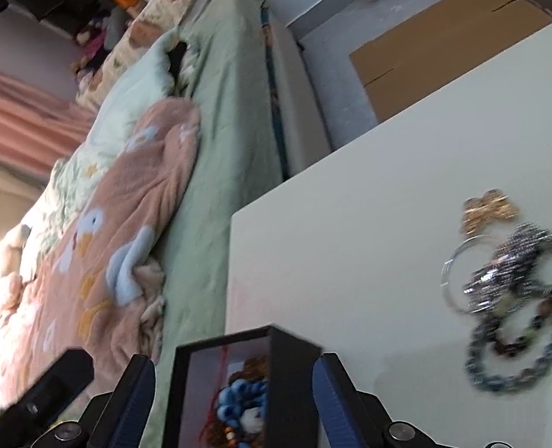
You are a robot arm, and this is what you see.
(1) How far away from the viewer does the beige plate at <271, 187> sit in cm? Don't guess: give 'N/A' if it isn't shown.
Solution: N/A
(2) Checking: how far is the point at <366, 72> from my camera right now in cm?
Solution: Looks like 115.5cm.
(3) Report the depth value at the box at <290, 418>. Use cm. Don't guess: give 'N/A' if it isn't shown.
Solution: Its depth is about 19.8cm.
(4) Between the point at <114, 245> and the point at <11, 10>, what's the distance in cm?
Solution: Just about 268.2cm.
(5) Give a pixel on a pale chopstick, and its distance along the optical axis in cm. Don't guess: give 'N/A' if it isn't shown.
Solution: N/A
